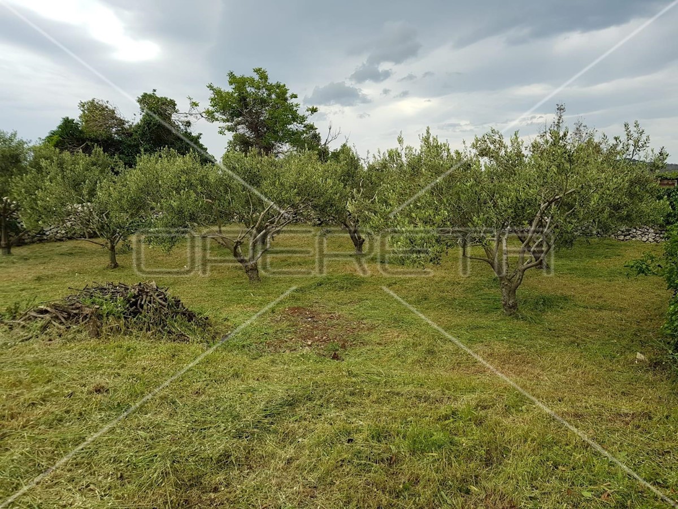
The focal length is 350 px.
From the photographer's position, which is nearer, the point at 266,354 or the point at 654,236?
the point at 266,354

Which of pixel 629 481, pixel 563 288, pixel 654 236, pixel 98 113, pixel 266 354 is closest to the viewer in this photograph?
pixel 629 481

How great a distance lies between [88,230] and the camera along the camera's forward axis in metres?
23.9

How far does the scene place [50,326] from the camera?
9344mm

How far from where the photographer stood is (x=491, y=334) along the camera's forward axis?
41.4ft

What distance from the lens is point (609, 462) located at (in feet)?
17.3

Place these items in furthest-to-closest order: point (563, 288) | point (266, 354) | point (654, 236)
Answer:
point (654, 236) > point (563, 288) > point (266, 354)

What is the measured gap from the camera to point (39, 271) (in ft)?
70.2

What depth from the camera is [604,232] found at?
1421 cm

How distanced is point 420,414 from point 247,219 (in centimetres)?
1775

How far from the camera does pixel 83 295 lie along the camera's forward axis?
11086 millimetres

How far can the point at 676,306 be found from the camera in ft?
27.5

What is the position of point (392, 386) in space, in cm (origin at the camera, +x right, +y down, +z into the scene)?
(117, 289, 775)

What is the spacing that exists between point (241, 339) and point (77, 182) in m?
20.3

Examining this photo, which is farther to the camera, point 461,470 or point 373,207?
point 373,207

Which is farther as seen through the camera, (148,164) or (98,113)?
(98,113)

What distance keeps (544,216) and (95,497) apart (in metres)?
16.2

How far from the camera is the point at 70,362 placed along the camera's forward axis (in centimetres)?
753

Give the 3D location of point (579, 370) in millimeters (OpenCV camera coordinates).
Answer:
(6518, 3148, 9586)

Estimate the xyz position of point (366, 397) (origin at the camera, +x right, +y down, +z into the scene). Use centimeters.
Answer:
(57, 290, 715)

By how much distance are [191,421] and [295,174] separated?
14611 millimetres

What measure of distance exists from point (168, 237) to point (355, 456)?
645 inches

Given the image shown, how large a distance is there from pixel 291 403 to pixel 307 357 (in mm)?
3456
